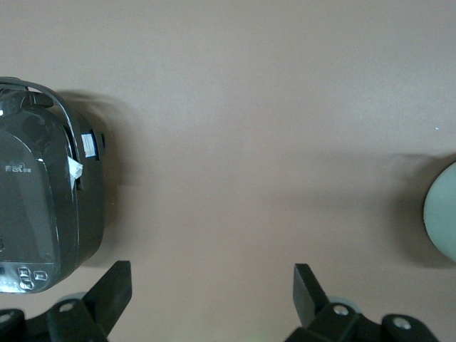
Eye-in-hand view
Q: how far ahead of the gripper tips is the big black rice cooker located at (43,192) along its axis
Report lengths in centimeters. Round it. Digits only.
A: 29
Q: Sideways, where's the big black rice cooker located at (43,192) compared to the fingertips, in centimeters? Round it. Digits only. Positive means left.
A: 30
